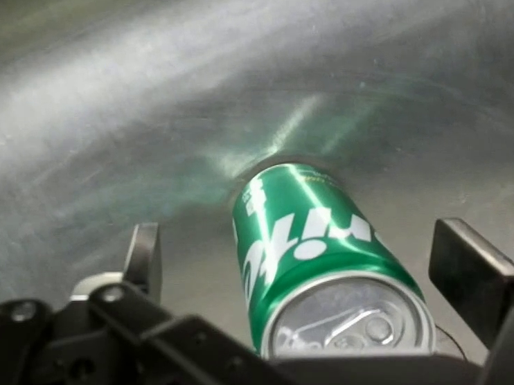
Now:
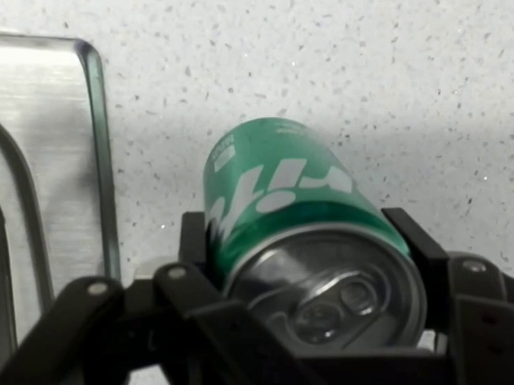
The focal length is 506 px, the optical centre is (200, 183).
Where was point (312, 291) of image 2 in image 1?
moved
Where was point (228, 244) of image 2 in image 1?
moved
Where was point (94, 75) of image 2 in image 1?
out of view
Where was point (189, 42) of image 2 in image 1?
out of view
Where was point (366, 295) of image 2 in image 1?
moved
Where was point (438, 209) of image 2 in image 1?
out of view
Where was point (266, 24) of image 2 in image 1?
out of view
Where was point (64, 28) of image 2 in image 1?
out of view
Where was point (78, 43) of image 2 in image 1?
out of view
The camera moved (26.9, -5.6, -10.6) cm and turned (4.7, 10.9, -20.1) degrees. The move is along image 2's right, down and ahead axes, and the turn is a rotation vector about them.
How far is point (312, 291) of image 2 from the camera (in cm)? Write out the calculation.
Same point in image 1: it moved, so can't triangulate
Depth by eye ~ 13.5 cm
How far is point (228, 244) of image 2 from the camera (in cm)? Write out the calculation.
Same point in image 1: it moved, so can't triangulate
Depth by eye ~ 14.0 cm
